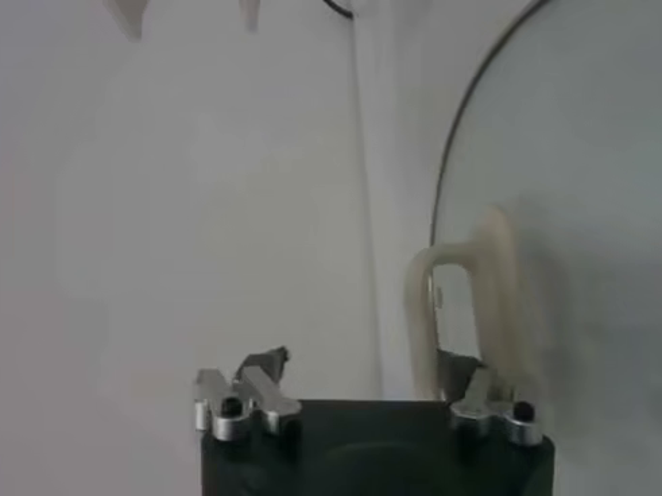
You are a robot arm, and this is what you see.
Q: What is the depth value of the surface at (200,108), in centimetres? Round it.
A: about 49 centimetres
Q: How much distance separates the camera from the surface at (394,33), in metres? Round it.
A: about 0.35 metres
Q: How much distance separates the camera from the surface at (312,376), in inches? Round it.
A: about 19 inches
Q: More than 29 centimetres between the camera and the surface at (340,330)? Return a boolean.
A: true
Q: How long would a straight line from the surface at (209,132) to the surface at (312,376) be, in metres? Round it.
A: about 0.29 metres
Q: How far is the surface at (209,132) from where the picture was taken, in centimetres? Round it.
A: about 49 centimetres
